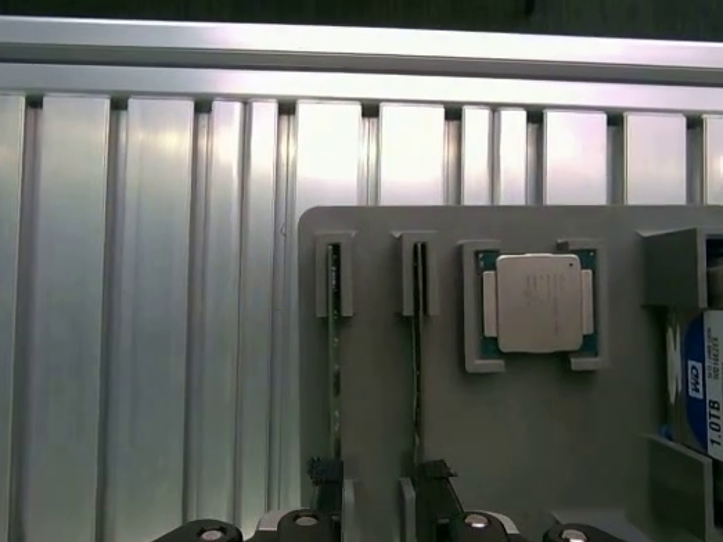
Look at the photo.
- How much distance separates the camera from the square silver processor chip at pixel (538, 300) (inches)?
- Around 9.4 in
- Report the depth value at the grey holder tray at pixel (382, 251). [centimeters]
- Around 25.1 cm
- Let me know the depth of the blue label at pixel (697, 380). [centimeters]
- Around 22.7 cm
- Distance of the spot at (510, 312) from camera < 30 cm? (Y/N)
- Y
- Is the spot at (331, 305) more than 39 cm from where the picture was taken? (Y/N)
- N
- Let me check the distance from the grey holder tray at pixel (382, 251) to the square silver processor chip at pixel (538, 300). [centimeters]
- Around 7.2 cm
